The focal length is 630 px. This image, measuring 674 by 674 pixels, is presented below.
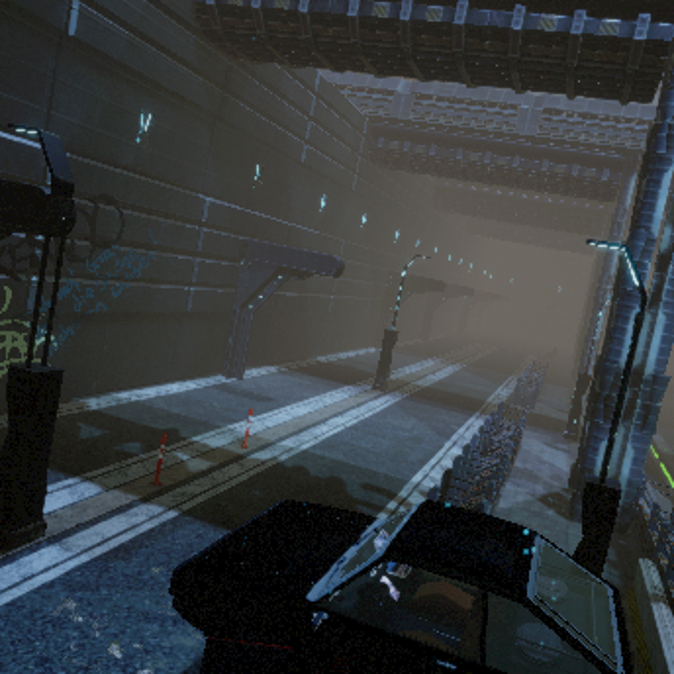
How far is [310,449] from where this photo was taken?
15890 mm

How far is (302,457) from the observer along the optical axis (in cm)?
1517

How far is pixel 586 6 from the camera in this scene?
13376 millimetres

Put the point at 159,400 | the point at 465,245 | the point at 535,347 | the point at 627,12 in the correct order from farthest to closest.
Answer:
the point at 535,347 > the point at 465,245 > the point at 159,400 > the point at 627,12

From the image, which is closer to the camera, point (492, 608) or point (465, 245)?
point (492, 608)

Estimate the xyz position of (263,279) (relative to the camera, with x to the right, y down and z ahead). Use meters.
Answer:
(-2.45, -2.02, 21.93)

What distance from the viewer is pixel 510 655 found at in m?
4.96

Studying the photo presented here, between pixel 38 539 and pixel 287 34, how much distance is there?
13308 millimetres

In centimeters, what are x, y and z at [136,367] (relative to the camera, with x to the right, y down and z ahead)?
(-570, 85, 1866)

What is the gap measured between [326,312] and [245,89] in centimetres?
1320

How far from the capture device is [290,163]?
24518 mm

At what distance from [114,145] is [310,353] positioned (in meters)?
16.2

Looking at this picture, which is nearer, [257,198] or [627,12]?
[627,12]

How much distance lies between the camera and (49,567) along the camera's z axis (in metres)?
8.72

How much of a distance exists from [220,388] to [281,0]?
1149 centimetres

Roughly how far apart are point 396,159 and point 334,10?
51.6 ft

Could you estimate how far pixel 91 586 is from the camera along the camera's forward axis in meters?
8.41

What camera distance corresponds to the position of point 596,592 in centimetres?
633

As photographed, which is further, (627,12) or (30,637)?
(627,12)

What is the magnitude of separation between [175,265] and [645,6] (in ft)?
45.2

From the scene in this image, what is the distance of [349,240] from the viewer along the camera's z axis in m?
32.7

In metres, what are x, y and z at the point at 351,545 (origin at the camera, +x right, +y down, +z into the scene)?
(0.18, 2.13, 6.46)

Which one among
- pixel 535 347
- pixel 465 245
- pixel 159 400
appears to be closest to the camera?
pixel 159 400
